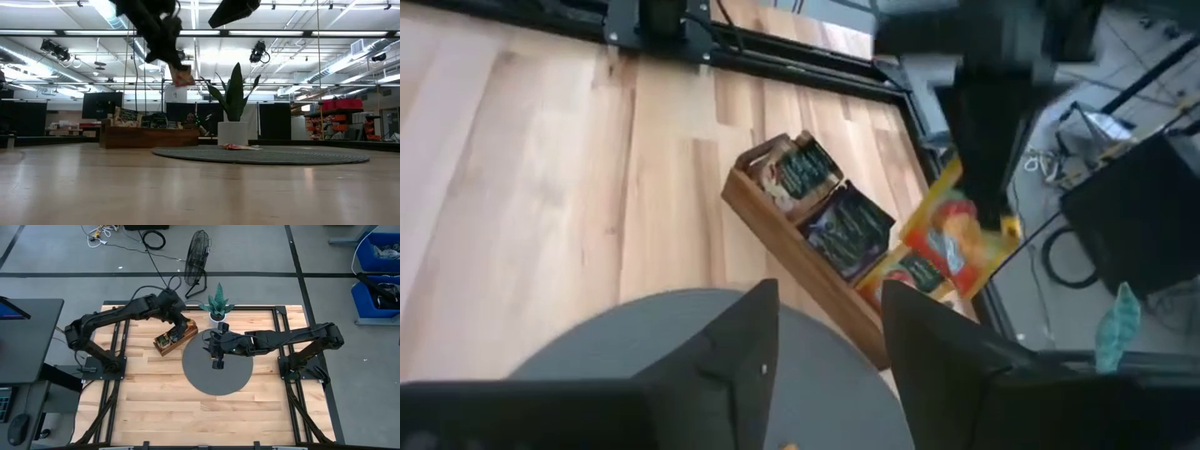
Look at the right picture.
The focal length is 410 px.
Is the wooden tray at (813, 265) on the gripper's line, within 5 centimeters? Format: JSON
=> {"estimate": false}
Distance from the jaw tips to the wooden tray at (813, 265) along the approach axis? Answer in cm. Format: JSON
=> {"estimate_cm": 24.9}
